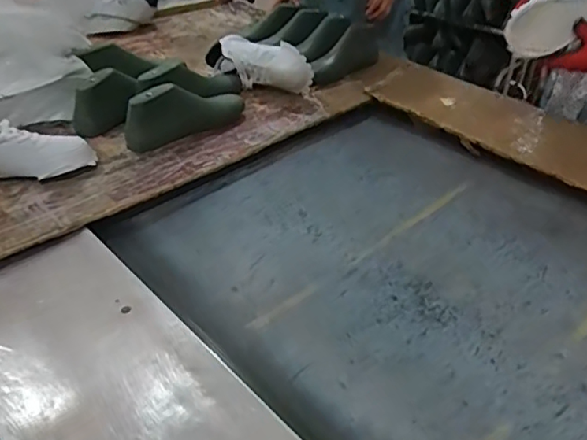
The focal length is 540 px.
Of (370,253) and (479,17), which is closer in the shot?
(370,253)

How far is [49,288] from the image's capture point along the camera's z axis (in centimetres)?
76.5

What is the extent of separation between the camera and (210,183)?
101.6 cm

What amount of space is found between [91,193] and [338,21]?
2.573 feet

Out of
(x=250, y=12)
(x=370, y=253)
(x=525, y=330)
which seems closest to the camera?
(x=525, y=330)

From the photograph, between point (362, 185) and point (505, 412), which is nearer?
point (505, 412)

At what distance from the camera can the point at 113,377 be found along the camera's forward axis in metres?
0.646

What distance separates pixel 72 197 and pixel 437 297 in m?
0.610

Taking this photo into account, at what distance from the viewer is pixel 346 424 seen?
2.058 feet

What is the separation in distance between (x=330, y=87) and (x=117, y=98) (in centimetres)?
51.4

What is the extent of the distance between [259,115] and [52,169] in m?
0.433

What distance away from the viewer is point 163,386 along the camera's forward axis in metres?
0.637

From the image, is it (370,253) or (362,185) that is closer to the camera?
(370,253)

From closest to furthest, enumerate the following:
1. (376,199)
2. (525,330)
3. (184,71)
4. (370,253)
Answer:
(525,330)
(370,253)
(376,199)
(184,71)

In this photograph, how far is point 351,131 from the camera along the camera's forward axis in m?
1.180

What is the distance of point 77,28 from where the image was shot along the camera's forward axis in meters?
1.385

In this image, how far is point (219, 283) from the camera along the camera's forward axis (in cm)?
81.0

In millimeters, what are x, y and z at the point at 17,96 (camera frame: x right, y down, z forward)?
(-522, -234, 1035)

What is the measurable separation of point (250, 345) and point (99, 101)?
576 millimetres

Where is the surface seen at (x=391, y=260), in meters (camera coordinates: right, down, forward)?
(0.157, 0.064, 0.865)

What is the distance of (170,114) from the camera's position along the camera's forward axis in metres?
1.052

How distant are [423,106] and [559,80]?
348 millimetres

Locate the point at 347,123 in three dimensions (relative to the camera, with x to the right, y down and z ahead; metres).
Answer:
(0.121, -0.213, 1.197)
